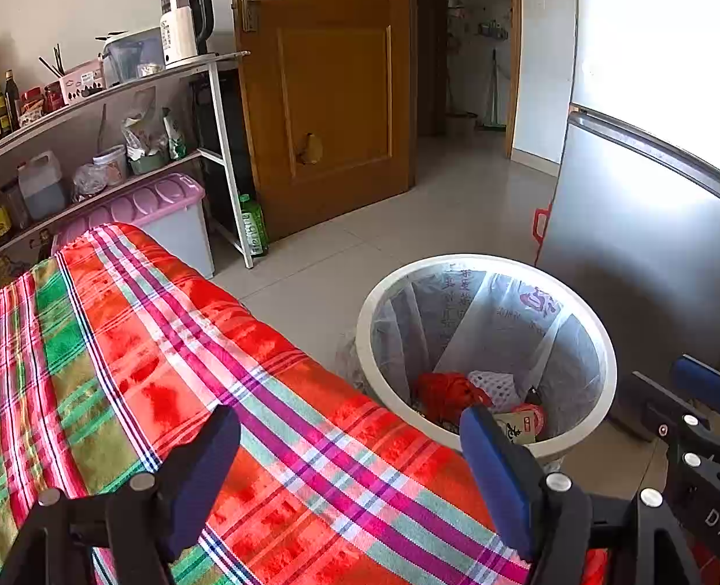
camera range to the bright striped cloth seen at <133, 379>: 19.3 cm
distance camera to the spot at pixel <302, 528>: 13.1 cm
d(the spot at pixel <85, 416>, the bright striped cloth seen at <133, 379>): 4.4 cm
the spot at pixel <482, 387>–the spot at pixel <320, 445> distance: 26.5 cm
